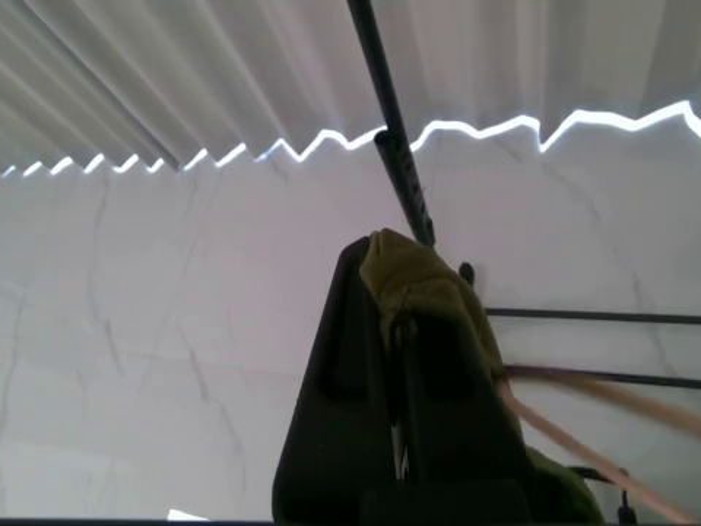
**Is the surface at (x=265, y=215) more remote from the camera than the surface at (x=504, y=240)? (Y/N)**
Y

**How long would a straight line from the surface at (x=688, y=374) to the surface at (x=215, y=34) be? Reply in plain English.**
Close to 4.7 ft.

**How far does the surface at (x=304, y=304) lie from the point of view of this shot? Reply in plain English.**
Close to 4.5 ft.

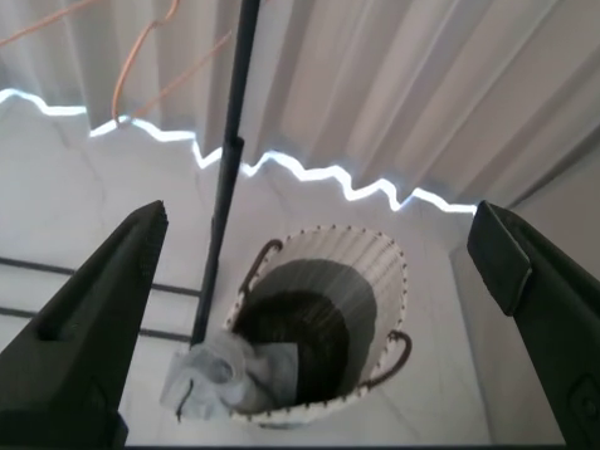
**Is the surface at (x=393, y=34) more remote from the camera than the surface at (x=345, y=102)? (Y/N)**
N

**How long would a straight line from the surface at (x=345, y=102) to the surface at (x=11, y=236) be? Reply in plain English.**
Close to 3.6 ft.

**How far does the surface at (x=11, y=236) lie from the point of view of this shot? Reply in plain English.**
Close to 3.9 ft.

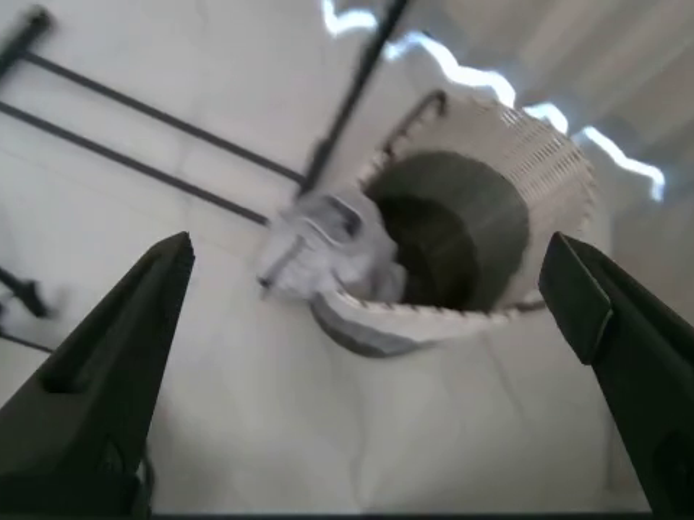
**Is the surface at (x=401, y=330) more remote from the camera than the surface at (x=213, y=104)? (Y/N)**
N

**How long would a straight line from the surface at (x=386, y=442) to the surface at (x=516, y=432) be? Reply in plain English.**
Close to 1.1 ft.

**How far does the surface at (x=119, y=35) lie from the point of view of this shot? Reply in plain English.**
Close to 3.7 ft.

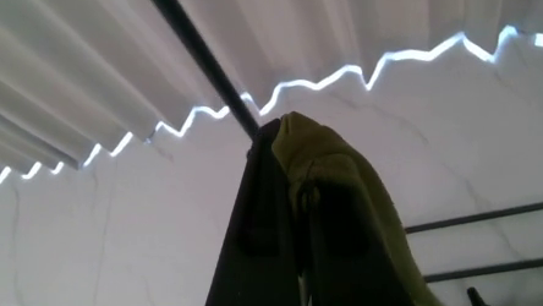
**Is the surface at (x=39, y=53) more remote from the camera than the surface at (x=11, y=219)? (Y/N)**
N

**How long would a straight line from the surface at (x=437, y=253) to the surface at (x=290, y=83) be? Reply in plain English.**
Close to 2.6 ft.

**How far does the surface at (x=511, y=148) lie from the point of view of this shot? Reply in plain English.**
Close to 4.0 ft.

